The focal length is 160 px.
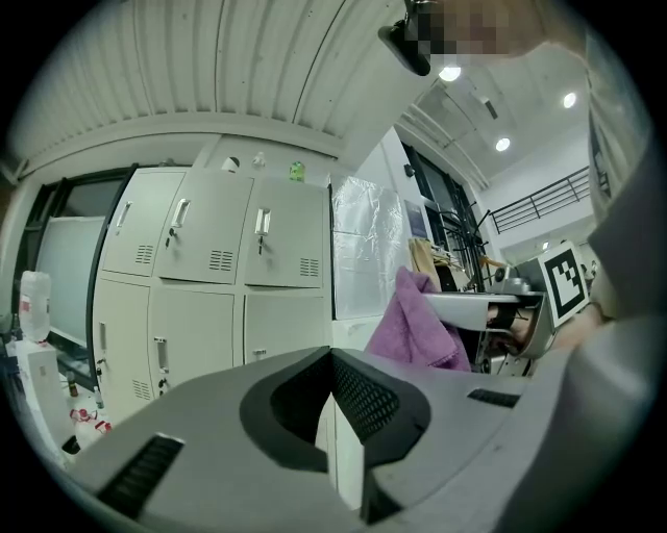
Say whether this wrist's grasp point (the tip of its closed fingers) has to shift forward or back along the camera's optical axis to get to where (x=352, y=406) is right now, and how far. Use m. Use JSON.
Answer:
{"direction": "back", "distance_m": 0.037}

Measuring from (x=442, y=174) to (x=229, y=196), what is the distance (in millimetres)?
5048

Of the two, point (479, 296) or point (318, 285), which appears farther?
point (318, 285)

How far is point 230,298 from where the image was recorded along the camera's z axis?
0.423 metres

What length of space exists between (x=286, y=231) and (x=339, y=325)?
36.5cm

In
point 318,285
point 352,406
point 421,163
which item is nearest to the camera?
point 352,406

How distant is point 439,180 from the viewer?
3255 mm

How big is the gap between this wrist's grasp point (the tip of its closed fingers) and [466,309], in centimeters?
11.2

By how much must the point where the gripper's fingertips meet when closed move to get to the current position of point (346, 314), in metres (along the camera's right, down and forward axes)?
(0.036, 0.120, 0.447)

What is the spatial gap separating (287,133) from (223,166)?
0.921 m

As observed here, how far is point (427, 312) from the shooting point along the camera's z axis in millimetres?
128

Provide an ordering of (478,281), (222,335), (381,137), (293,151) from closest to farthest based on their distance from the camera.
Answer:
1. (222,335)
2. (478,281)
3. (381,137)
4. (293,151)

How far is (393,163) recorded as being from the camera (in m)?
1.799

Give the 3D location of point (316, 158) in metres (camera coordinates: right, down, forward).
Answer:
(-0.166, -1.003, 1.280)

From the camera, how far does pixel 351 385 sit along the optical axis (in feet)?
0.249

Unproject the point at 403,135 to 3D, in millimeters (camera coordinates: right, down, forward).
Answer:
(1499, -2847, 2656)

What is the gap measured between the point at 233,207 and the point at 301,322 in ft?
1.492

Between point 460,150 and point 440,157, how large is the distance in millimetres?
722

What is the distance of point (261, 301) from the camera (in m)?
0.395

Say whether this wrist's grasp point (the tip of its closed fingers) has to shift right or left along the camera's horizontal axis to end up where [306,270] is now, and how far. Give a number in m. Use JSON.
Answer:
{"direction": "left", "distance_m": 0.103}

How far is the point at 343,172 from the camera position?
1366 millimetres

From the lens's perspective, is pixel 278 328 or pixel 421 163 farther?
pixel 421 163

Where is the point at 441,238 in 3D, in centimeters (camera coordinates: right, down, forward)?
(182.4, -48.5, 236.9)

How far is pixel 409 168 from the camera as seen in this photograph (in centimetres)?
183.8

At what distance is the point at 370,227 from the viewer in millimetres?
696

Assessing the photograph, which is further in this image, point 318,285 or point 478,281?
point 478,281

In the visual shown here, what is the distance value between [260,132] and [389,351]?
1.646 m
